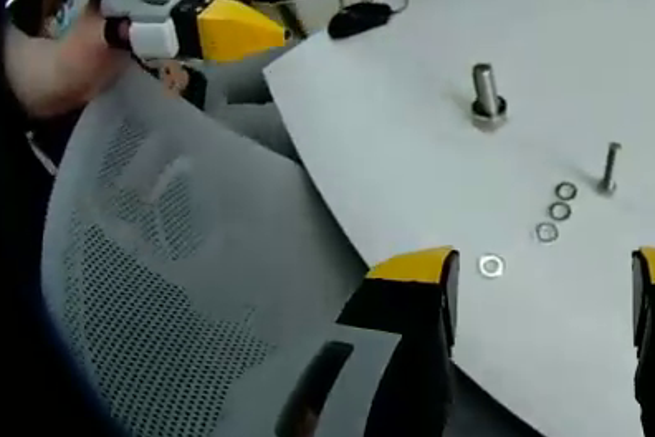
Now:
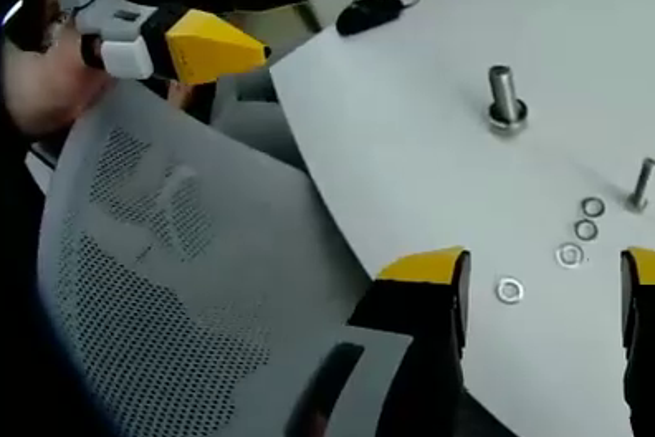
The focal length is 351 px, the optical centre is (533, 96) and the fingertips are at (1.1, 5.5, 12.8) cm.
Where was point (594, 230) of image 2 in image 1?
[567, 211]
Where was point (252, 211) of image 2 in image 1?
[253, 197]
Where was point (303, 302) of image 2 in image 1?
[301, 284]
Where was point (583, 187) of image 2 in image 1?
[557, 174]
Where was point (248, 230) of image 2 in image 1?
[247, 219]
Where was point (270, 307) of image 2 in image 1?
[268, 296]
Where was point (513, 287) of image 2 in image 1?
[494, 263]
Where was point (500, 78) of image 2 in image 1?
[482, 75]
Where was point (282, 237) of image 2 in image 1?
[279, 226]
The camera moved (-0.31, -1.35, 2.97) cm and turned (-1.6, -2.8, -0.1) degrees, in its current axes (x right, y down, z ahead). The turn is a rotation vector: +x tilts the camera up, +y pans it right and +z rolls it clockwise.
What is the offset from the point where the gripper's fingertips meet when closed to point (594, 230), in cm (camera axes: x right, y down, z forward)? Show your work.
In image 1: (567, 211)
Lens distortion: too large to triangulate
Depth ≈ 24.4 cm
Right of the camera ≈ 4.6 cm
Down from the camera ≈ 10.0 cm
From the fingertips = (right, down, depth) - fingertips = (4.6, 10.0, 24.4) - (1.1, 5.5, 12.8) = (3.5, 4.5, 11.6) cm
Between the fingers? no
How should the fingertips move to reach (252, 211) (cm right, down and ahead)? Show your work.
In image 1: (253, 197)
Lens distortion: large, but it mostly cancels out here
With the camera's turn undone = (253, 197) rotated by (1.6, 2.8, 0.1) degrees = (282, 183)
Shift in x = 282 - 252 = 30 px
Pixels from centre = 282 - 533 = -251 px
Depth = (focal length * move right - pixels from centre * move ahead) / shift = (351 * (-0.31) - (-251) * 2.97) / 30 = (-108.81 - (-745.47)) / 30 = 636.66 / 30 = 21.2 cm
Right of the camera ≈ -23.7 cm
Down from the camera ≈ 9.7 cm
From the fingertips = (right, down, depth) - fingertips = (-23.7, 9.7, 21.2) - (1.1, 5.5, 12.8) = (-24.8, 4.2, 8.4) cm
Between the fingers? no
